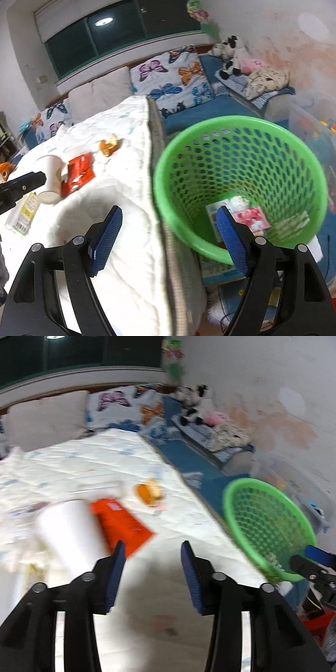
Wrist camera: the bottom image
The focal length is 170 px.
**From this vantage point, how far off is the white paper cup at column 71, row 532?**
roughly 15.9cm

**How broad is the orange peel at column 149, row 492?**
roughly 4.3cm

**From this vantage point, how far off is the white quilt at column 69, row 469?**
roughly 35.7cm

